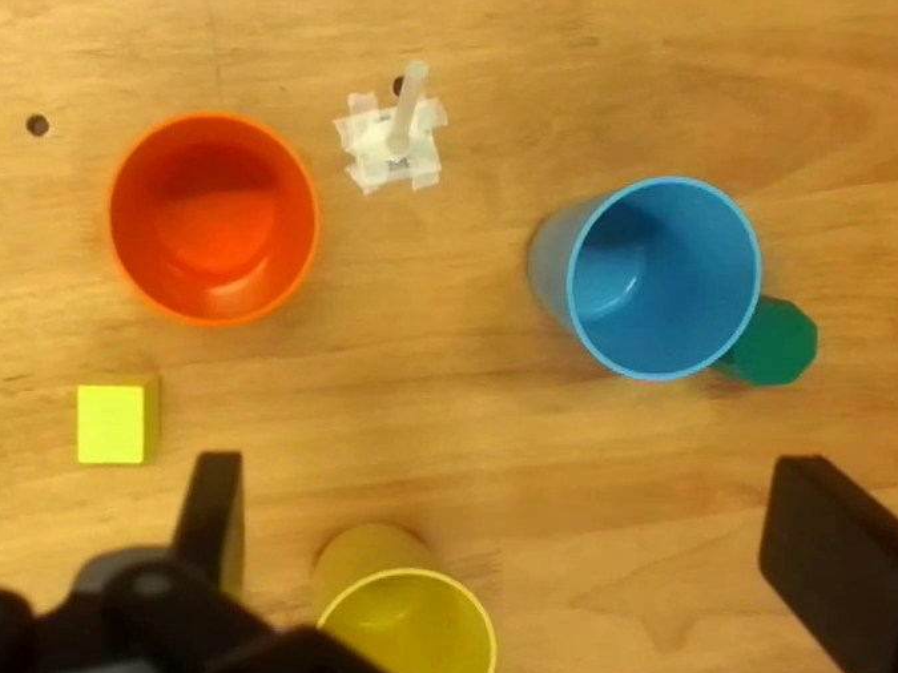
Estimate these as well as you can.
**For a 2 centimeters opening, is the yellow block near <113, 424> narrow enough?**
No.

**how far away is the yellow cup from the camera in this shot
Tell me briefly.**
Depth: 46.1 centimeters.

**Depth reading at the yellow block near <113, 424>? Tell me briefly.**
Close to 42.1 centimeters.

